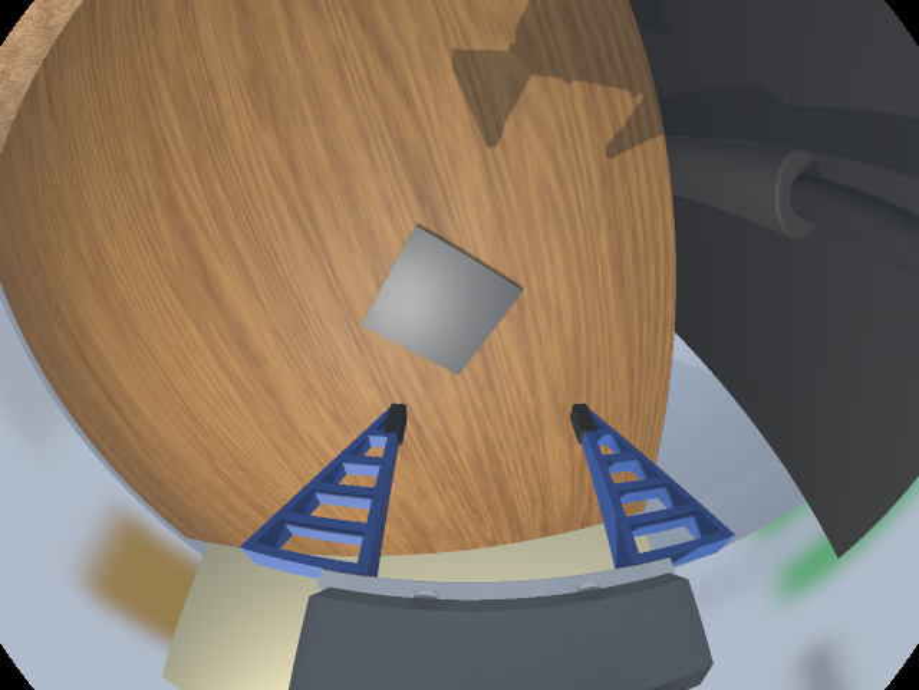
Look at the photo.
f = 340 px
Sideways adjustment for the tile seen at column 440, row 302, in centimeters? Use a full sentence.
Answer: The left/right gap between the gripper fingers and the tile seen at column 440, row 302 measures 2.8 centimetres left.
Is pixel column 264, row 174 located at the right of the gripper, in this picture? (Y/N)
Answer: N.
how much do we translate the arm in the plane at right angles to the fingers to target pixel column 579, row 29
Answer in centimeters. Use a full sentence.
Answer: To face pixel column 579, row 29 head-on, the hand should translate 7.0 centimetres right and 19.2 centimetres up.
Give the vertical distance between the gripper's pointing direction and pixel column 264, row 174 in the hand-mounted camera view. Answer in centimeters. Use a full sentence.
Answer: Aligning the fingers with pixel column 264, row 174, as seen in the wrist camera, takes a vertical move of 8.7 centimetres up.
